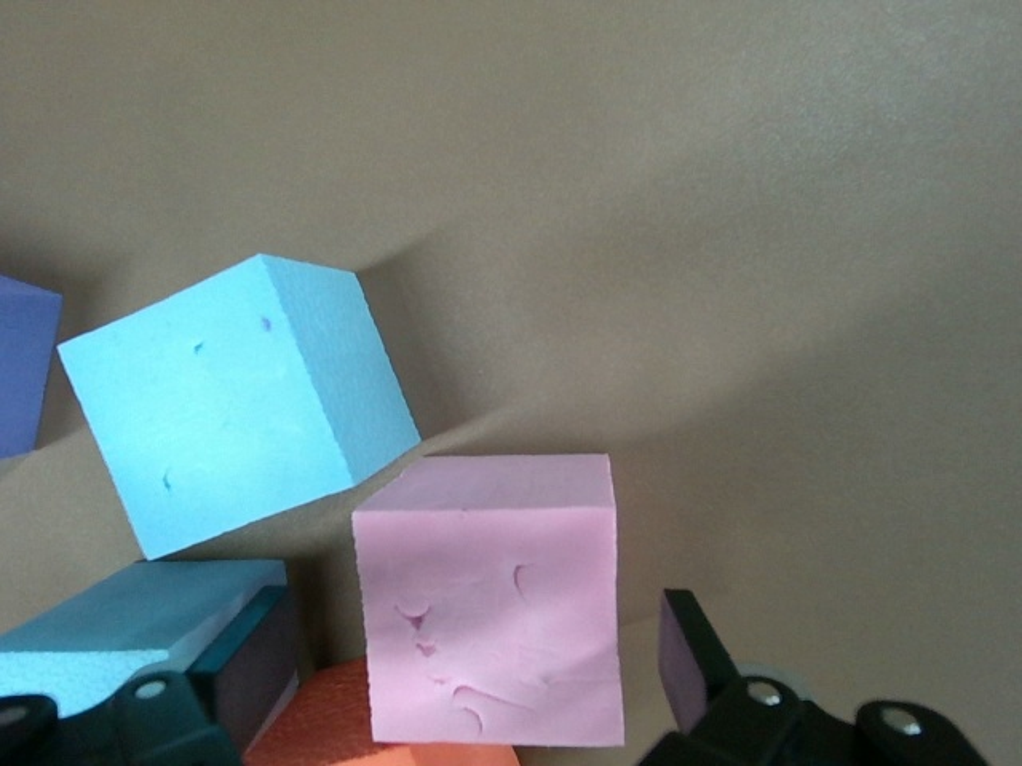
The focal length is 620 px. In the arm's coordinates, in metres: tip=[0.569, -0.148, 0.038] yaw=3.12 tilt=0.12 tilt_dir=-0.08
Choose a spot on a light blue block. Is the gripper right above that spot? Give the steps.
Light blue block: at (243, 399)
Spot straight below the gripper: (477, 623)
Error right in the image ≈ -0.052 m
Error up in the image ≈ 0.062 m
Image right, in the arm's axes = (cos(yaw), sin(yaw)) = (cos(3.12), sin(3.12)) = (-1.000, 0.022)
Image up, in the arm's axes = (-sin(yaw), cos(yaw)) = (-0.022, -1.000)
Move = error right × image right + error up × image up = -0.052 × (-1.000, 0.022) + 0.062 × (-0.022, -1.000) = (0.051, -0.063) m
Target = tip + move = (0.569, -0.148) + (0.051, -0.063) = (0.620, -0.211) m
Length of the move = √(0.051² + (-0.063)²) = 0.081 m
Lined up (within 0.02 m)? 0.081 ≥ 0.02, so no
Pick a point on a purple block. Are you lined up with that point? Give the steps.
Purple block: at (29, 310)
Spot straight below the gripper: (477, 623)
Error right in the image ≈ -0.155 m
Error up in the image ≈ 0.088 m
Image right, in the arm's axes = (cos(yaw), sin(yaw)) = (cos(3.12), sin(3.12)) = (-1.000, 0.022)
Image up, in the arm's axes = (-sin(yaw), cos(yaw)) = (-0.022, -1.000)
Move = error right × image right + error up × image up = -0.155 × (-1.000, 0.022) + 0.088 × (-0.022, -1.000) = (0.153, -0.091) m
Target = tip + move = (0.569, -0.148) + (0.153, -0.091) = (0.722, -0.239) m
Length of the move = √(0.153² + (-0.091)²) = 0.178 m
Lined up (within 0.02 m)? 0.178 ≥ 0.02, so no
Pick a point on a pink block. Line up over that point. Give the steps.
Pink block: at (487, 554)
Spot straight below the gripper: (477, 623)
Error right in the image ≈ 0.006 m
Error up in the image ≈ 0.025 m
Image right, in the arm's axes = (cos(yaw), sin(yaw)) = (cos(3.12), sin(3.12)) = (-1.000, 0.022)
Image up, in the arm's axes = (-sin(yaw), cos(yaw)) = (-0.022, -1.000)
Move = error right × image right + error up × image up = 0.006 × (-1.000, 0.022) + 0.025 × (-0.022, -1.000) = (-0.007, -0.025) m
Target = tip + move = (0.569, -0.148) + (-0.007, -0.025) = (0.562, -0.173) m
Length of the move = √((-0.007)² + (-0.025)²) = 0.026 m
Lined up to begin with (within 0.02 m)? 0.026 ≥ 0.02, so no
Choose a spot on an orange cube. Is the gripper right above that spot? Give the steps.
Orange cube: at (321, 730)
Spot straight below the gripper: (477, 623)
Error right in the image ≈ -0.047 m
Error up in the image ≈ -0.036 m
Image right, in the arm's axes = (cos(yaw), sin(yaw)) = (cos(3.12), sin(3.12)) = (-1.000, 0.022)
Image up, in the arm's axes = (-sin(yaw), cos(yaw)) = (-0.022, -1.000)
Move = error right × image right + error up × image up = -0.047 × (-1.000, 0.022) + (-0.036) × (-0.022, -1.000) = (0.048, 0.035) m
Target = tip + move = (0.569, -0.148) + (0.048, 0.035) = (0.617, -0.113) m
Length of the move = √(0.048² + 0.035²) = 0.059 m
Lined up (within 0.02 m)? 0.059 ≥ 0.02, so no
